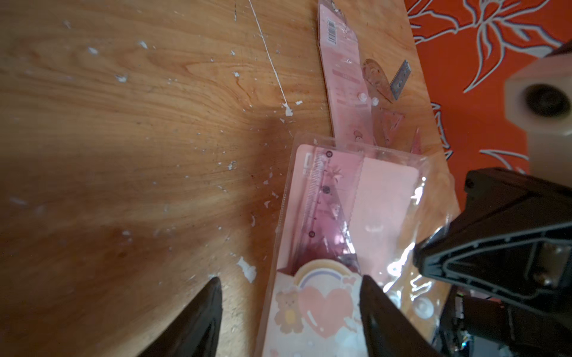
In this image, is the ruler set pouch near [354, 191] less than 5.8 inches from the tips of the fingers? Yes.
